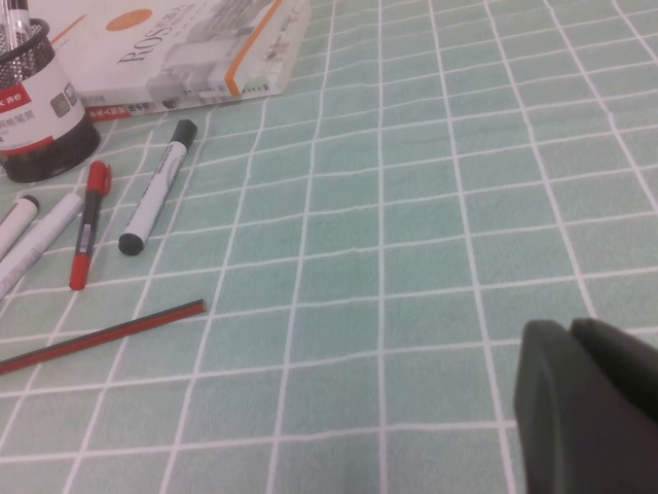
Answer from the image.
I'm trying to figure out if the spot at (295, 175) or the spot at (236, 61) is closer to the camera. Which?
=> The spot at (295, 175) is nearer the lens.
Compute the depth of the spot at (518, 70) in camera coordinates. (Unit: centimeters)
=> 46.1 centimeters.
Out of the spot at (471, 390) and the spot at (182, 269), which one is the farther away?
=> The spot at (182, 269) is the farther one.
